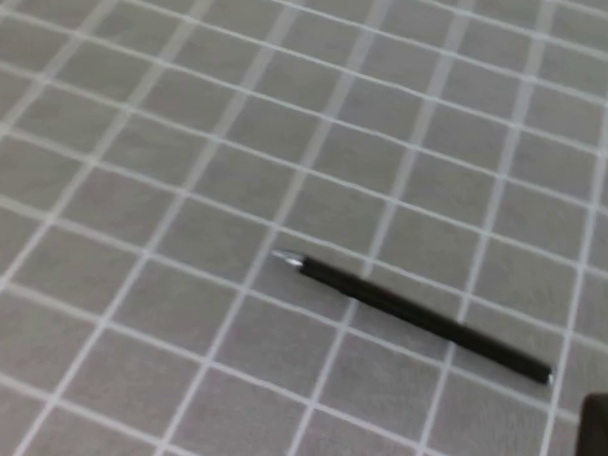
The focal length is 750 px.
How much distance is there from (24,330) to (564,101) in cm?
36.6

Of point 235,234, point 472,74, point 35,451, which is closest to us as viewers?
point 35,451

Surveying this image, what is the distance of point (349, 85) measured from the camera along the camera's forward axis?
1.620 ft

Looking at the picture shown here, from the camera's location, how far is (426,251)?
16.68 inches

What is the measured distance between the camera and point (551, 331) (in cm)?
40.2

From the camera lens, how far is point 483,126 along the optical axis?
0.485m

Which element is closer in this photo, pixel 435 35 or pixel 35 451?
pixel 35 451

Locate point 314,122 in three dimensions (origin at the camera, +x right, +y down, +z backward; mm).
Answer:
(7, -66, -471)

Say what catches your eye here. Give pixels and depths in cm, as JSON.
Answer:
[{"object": "pen", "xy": [419, 318], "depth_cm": 39.3}]

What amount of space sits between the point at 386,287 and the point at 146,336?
129 mm

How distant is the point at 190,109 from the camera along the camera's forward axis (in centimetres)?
46.6

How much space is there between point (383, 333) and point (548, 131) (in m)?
0.195

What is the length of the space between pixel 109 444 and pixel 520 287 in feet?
0.758

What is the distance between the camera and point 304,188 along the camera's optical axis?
440 millimetres

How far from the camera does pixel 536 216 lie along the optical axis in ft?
1.465

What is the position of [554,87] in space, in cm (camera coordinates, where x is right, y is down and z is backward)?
(17.2, -9.7, -51.4)

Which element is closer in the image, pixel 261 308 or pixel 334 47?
pixel 261 308

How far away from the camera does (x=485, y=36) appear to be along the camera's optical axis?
1.762 feet
